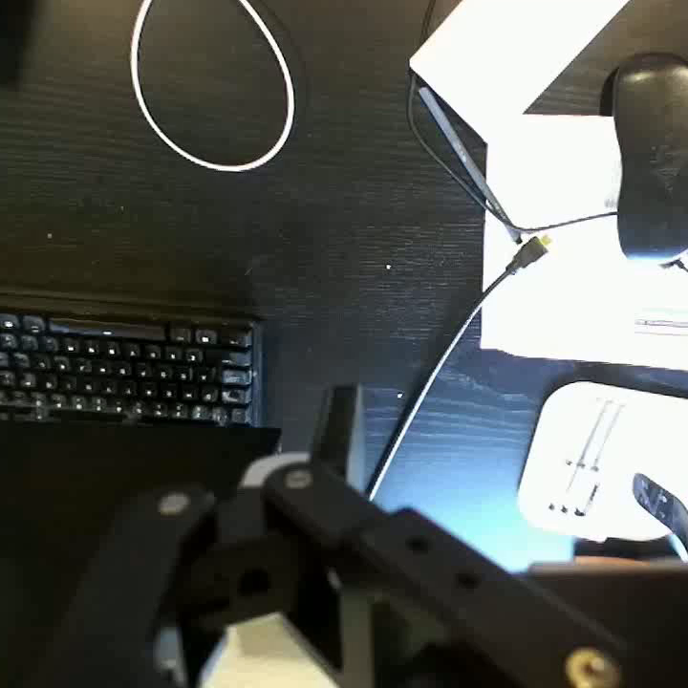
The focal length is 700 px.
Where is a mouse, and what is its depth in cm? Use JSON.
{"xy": [660, 113], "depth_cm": 54.2}
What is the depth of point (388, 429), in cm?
72.0
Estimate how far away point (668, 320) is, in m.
0.658
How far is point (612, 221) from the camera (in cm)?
62.2
